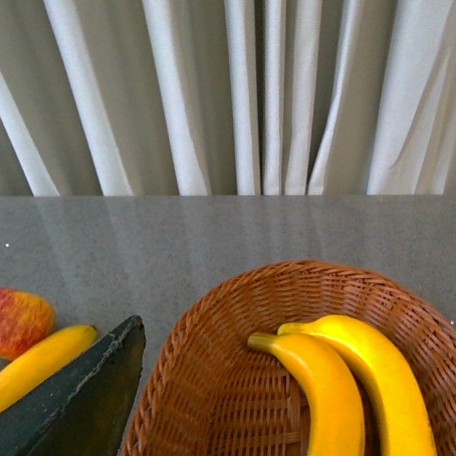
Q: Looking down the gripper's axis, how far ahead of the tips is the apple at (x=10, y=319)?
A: 19.5 cm
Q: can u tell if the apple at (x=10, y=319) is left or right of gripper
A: left
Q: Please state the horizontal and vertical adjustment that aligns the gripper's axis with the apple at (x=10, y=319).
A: left: 24.8 cm; down: 17.1 cm
